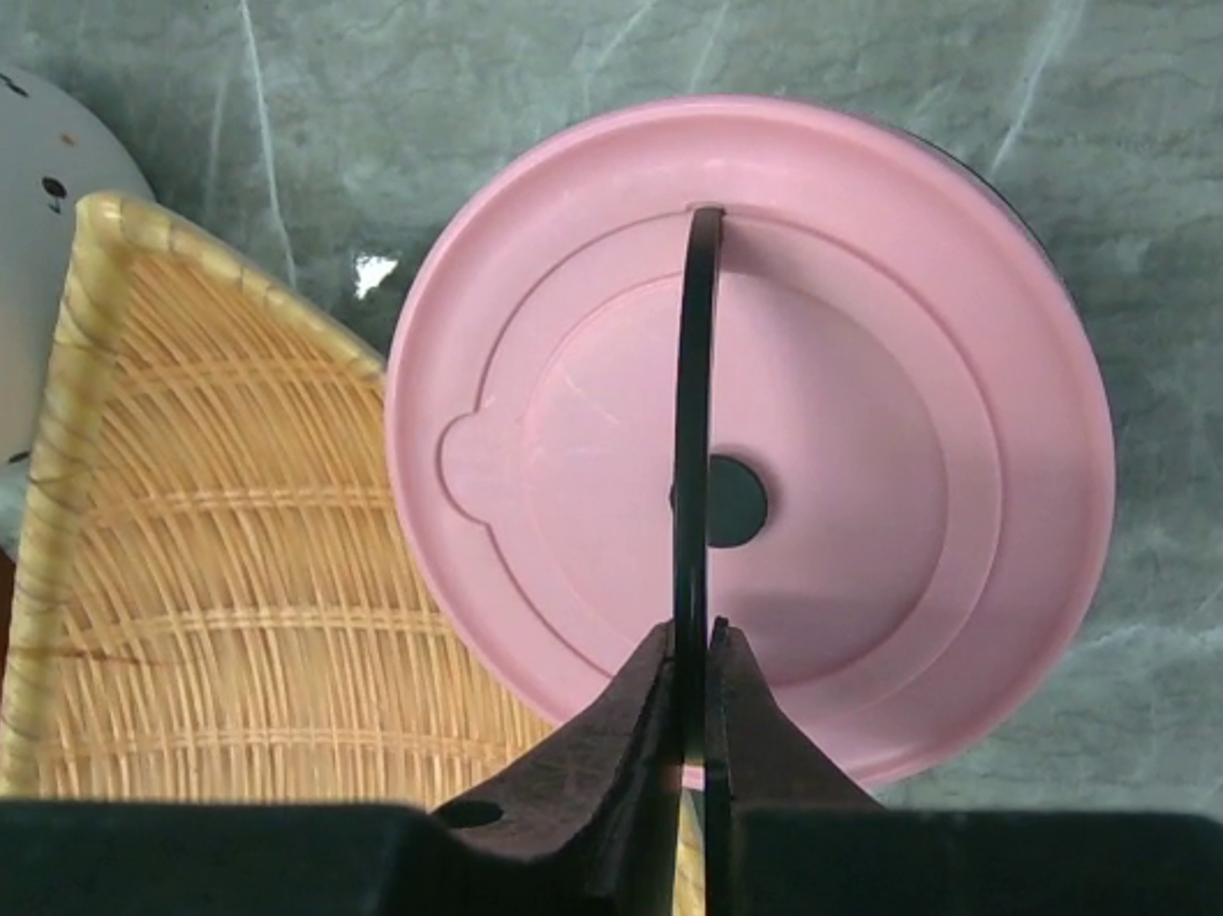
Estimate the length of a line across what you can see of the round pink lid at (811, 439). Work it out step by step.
True size ≈ 12.0 cm
Endpoints: (394, 356), (1110, 499)
Size in pixels = √((1110 − 394)² + (499 − 356)²) = 730 px
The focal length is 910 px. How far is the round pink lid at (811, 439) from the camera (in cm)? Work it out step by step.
Distance from the camera = focal length × true size ÷ size in pixels = 910 × 12.0 ÷ 730 = 15.0 cm
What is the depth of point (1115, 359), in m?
0.214
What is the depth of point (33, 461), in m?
0.232
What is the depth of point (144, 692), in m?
0.277
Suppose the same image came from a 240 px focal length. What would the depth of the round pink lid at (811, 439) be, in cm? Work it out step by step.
Distance from the camera = focal length × true size ÷ size in pixels = 240 × 12.0 ÷ 730 = 3.9 cm
